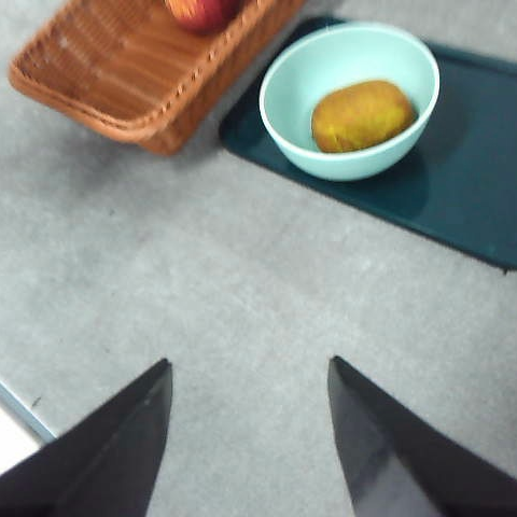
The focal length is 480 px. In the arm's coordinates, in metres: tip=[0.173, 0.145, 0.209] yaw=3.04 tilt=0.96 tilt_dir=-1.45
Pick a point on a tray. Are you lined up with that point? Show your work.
Tray: pixel (498, 183)
Spot straight below the gripper: (342, 476)
Gap right in the picture ~ 0.123 m
Gap up in the picture ~ 0.181 m
Picture right, in the arm's axes = (cos(yaw), sin(yaw)) = (cos(3.04), sin(3.04)) = (-0.995, 0.101)
Picture up, in the arm's axes = (-sin(yaw), cos(yaw)) = (-0.101, -0.995)
Move = gap right * picture right + gap up * picture up = 0.123 * (-0.995, 0.101) + 0.181 * (-0.101, -0.995) = (-0.141, -0.168) m
Goal = tip + move = (0.173, 0.145) + (-0.141, -0.168) = (0.032, -0.023) m
Distance to move = sqrt((-0.141)**2 + (-0.168)**2) = 0.219 m
Lined up (within 0.02 m)? 0.219 >= 0.02, so no
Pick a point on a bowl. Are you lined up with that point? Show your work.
Bowl: pixel (347, 163)
Spot straight below the gripper: (342, 476)
Gap right in the picture ~ 0.026 m
Gap up in the picture ~ 0.182 m
Picture right, in the arm's axes = (cos(yaw), sin(yaw)) = (cos(3.04), sin(3.04)) = (-0.995, 0.101)
Picture up, in the arm's axes = (-sin(yaw), cos(yaw)) = (-0.101, -0.995)
Move = gap right * picture right + gap up * picture up = 0.026 * (-0.995, 0.101) + 0.182 * (-0.101, -0.995) = (-0.044, -0.178) m
Goal = tip + move = (0.173, 0.145) + (-0.044, -0.178) = (0.129, -0.033) m
Distance to move = sqrt((-0.044)**2 + (-0.178)**2) = 0.183 m
Lined up (within 0.02 m)? 0.183 >= 0.02, so no
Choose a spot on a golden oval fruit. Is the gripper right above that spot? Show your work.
Golden oval fruit: pixel (363, 115)
Spot straight below the gripper: (342, 476)
Gap right in the picture ~ 0.041 m
Gap up in the picture ~ 0.220 m
Picture right, in the arm's axes = (cos(yaw), sin(yaw)) = (cos(3.04), sin(3.04)) = (-0.995, 0.101)
Picture up, in the arm's axes = (-sin(yaw), cos(yaw)) = (-0.101, -0.995)
Move = gap right * picture right + gap up * picture up = 0.041 * (-0.995, 0.101) + 0.220 * (-0.101, -0.995) = (-0.063, -0.215) m
Goal = tip + move = (0.173, 0.145) + (-0.063, -0.215) = (0.110, -0.070) m
Distance to move = sqrt((-0.063)**2 + (-0.215)**2) = 0.224 m
Lined up (within 0.02 m)? 0.224 >= 0.02, so no
